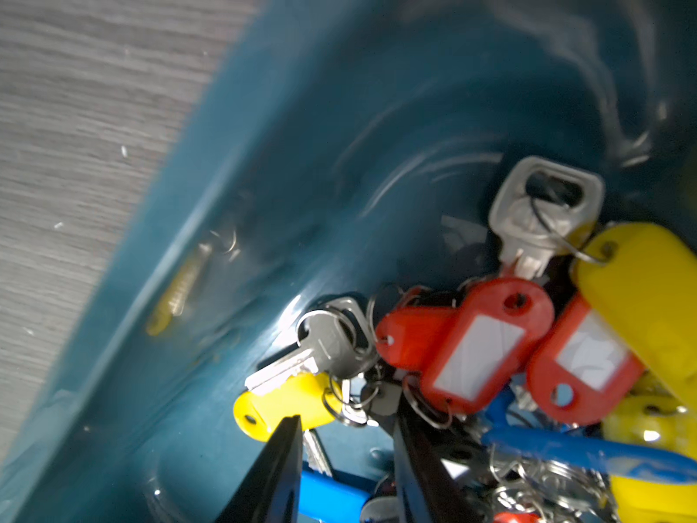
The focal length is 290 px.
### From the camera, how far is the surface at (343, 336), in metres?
0.099 metres.

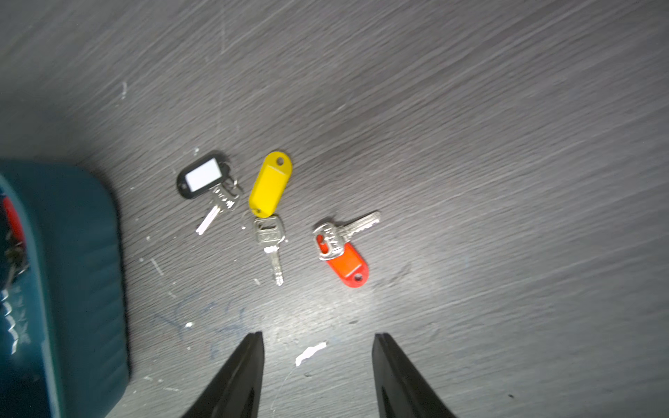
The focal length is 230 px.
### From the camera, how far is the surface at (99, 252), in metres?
0.184 metres.

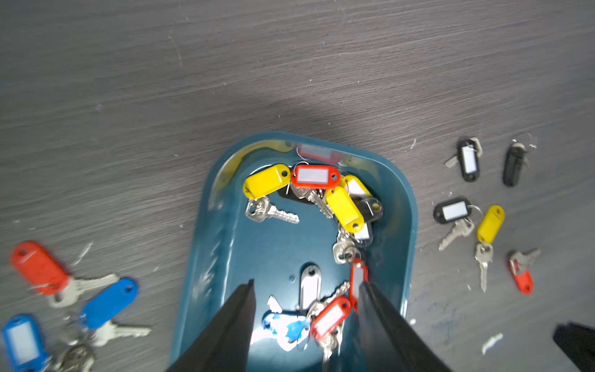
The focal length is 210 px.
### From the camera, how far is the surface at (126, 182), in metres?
0.190 metres.

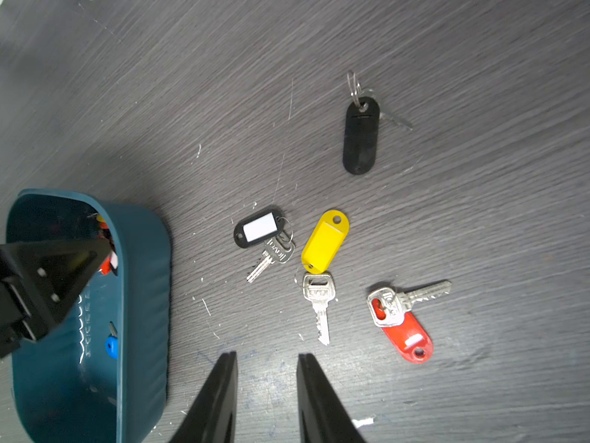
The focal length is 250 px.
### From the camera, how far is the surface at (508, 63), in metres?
0.155 metres.

